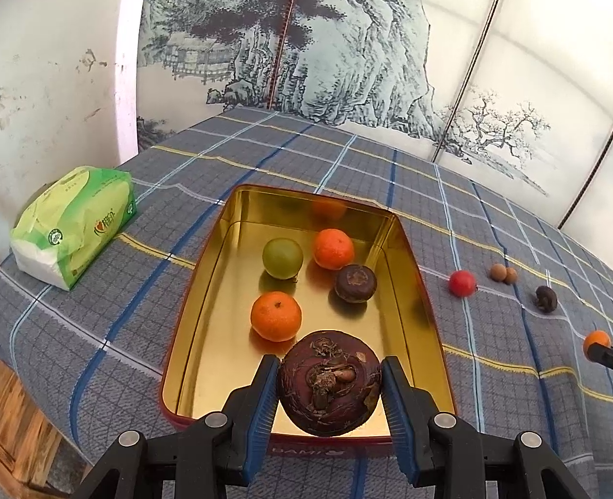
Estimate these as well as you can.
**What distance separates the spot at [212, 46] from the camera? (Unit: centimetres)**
roughly 69.3 cm

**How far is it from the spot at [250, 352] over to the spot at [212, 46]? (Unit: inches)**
roughly 33.8 in

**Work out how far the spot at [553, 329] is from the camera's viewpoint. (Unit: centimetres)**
roughly 28.6 cm

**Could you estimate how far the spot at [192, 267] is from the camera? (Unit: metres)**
roughly 0.269 m

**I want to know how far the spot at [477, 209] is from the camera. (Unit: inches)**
roughly 20.7 in

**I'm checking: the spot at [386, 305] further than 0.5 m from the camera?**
no

